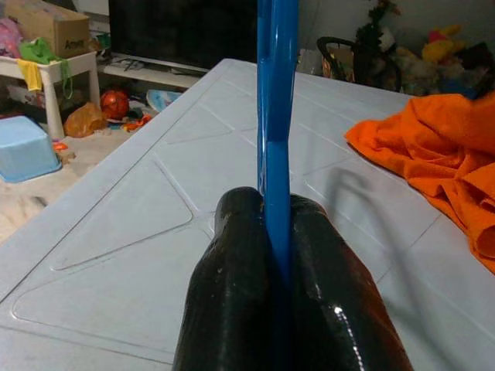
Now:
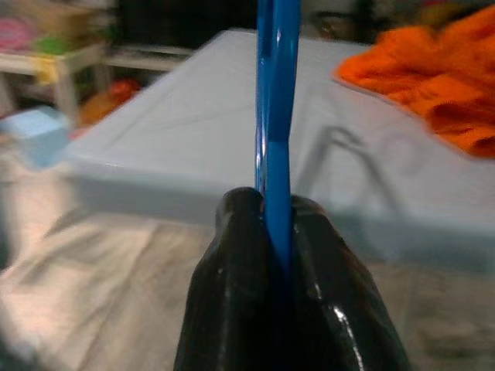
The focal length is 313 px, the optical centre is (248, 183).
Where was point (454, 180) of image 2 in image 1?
out of view
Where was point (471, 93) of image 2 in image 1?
out of view
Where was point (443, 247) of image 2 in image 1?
out of view
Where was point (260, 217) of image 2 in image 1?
on the gripper
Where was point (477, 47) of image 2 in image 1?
out of view
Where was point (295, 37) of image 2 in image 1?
on the gripper
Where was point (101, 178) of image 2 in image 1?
out of view
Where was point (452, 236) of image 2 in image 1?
out of view
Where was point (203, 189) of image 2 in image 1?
out of view
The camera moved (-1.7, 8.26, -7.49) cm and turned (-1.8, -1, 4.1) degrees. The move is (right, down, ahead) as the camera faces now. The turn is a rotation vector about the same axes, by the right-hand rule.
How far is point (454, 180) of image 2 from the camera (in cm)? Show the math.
In image 1: out of view, so can't triangulate
Estimated depth ≈ 25.5 cm
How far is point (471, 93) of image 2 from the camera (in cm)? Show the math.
In image 1: out of view, so can't triangulate
Estimated depth ≈ 32.1 cm
